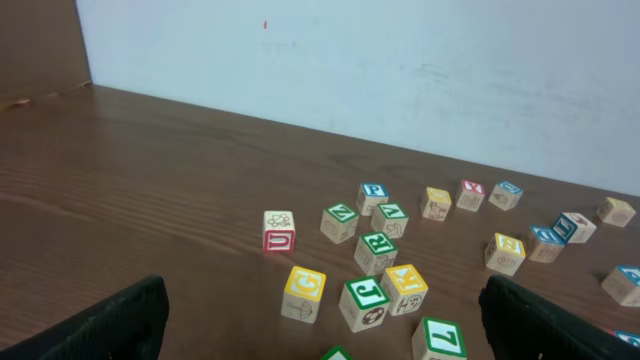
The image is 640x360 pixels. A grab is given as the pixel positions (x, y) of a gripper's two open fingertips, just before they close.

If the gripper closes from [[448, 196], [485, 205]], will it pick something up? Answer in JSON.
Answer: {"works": true}

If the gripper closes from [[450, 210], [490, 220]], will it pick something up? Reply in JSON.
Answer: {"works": false, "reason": "misses"}

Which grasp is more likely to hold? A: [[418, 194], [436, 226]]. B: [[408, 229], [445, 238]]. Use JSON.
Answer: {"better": "A", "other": "misses"}

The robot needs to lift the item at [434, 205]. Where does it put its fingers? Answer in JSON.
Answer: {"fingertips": [[413, 205], [451, 213]]}

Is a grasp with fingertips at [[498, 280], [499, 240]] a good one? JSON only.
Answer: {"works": true}

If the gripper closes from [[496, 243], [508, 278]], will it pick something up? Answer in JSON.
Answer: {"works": true}

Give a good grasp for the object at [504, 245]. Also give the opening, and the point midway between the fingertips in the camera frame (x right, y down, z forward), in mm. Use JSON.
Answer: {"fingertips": [[476, 251], [523, 267]], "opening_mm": 52, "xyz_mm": [202, 90, 367]}

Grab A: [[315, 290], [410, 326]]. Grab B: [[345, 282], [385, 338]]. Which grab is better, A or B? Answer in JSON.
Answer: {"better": "B", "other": "blocked"}

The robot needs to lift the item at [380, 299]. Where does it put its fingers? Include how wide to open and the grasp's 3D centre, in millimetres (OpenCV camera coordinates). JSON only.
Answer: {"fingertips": [[341, 281], [383, 343]], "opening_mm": 67, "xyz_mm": [33, 112, 282]}

